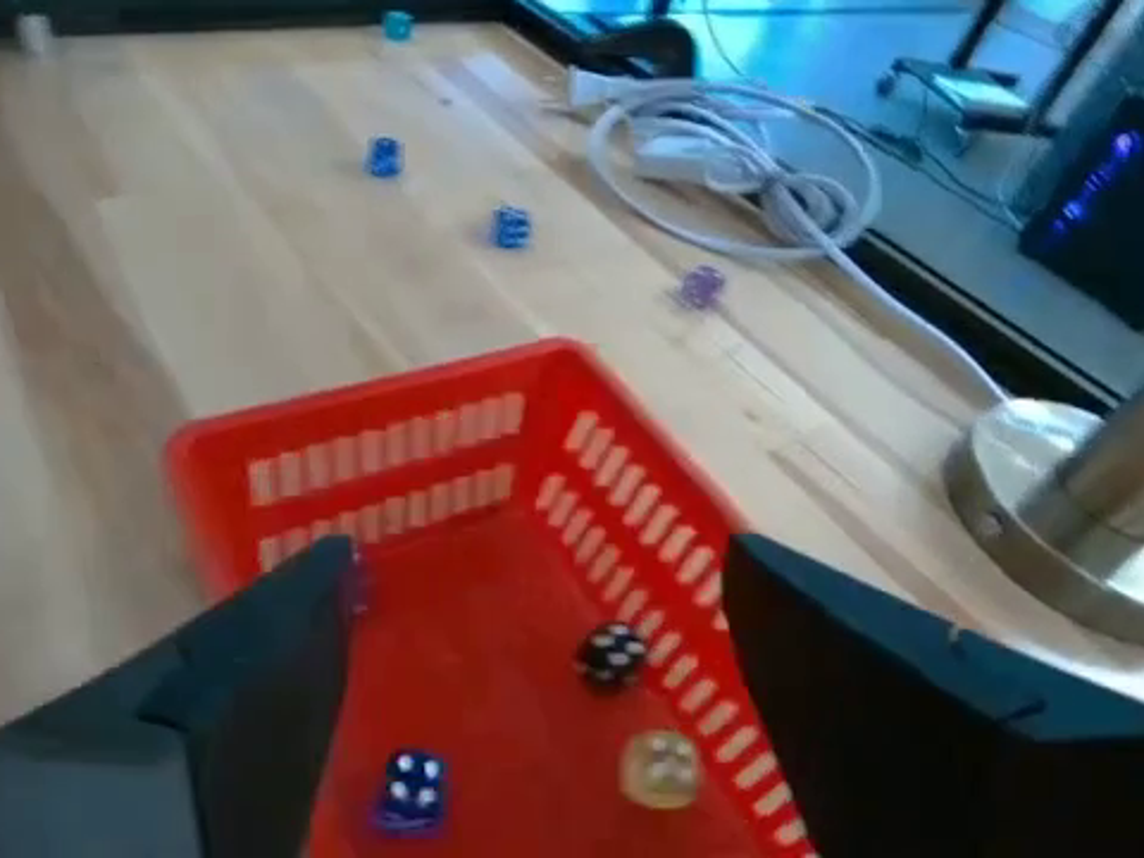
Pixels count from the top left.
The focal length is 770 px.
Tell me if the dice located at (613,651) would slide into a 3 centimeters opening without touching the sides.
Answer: yep
